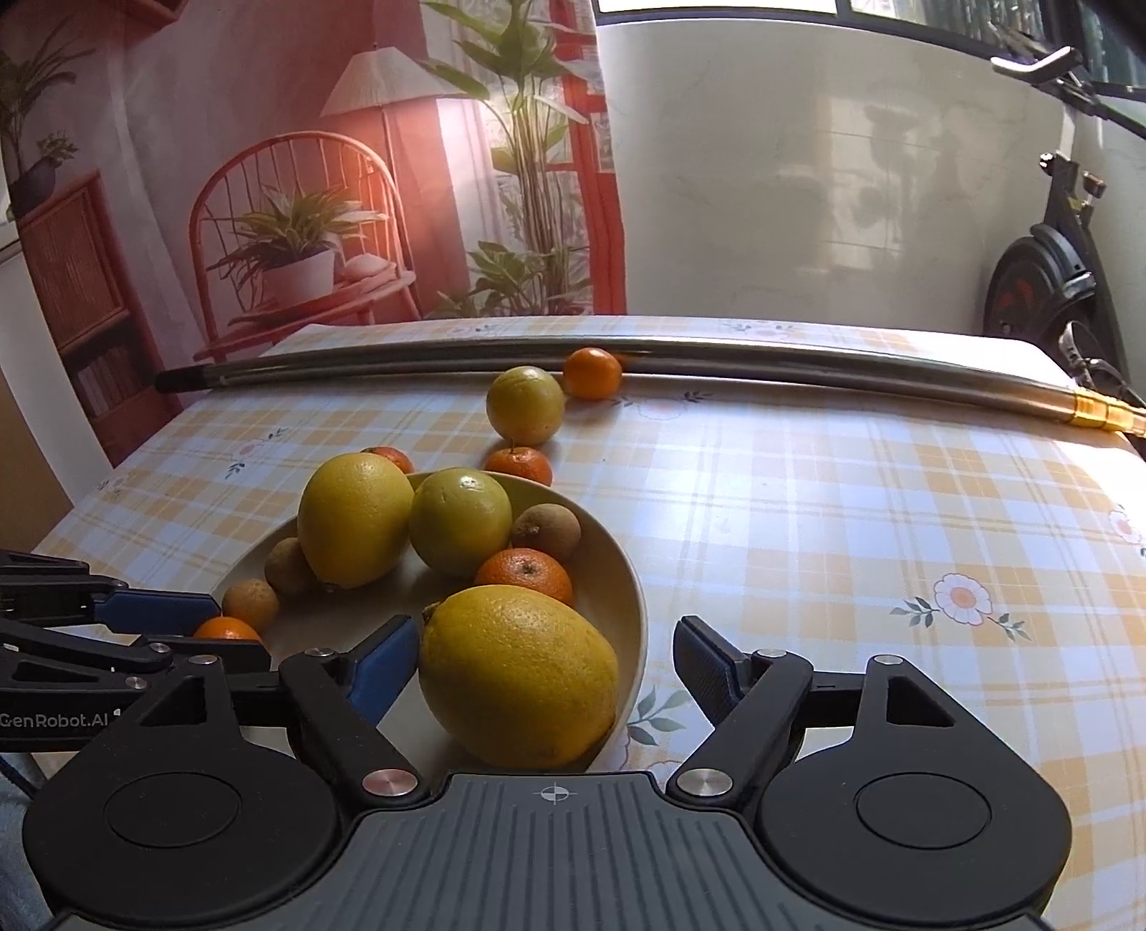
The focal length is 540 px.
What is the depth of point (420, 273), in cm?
97.8
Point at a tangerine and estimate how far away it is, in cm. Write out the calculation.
Location: (523, 567)
Edges: (483, 562), (572, 582)
Size in pixels = √((572 − 483)² + (582 − 562)²) = 91 px
Real size ≈ 3.4 cm
Depth = focal length × real size ÷ size in pixels = 540 × 3.4 ÷ 91 = 20.2 cm
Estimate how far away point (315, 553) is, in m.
0.216
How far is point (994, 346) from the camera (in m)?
0.374
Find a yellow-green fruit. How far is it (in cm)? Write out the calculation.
Location: (459, 515)
Edges: (448, 573), (472, 469)
Size in pixels = √((472 − 448)² + (573 − 469)²) = 107 px
Real size ≈ 4.5 cm
Depth = focal length × real size ÷ size in pixels = 540 × 4.5 ÷ 107 = 22.7 cm
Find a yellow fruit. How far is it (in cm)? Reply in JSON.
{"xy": [519, 677], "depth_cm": 12.0}
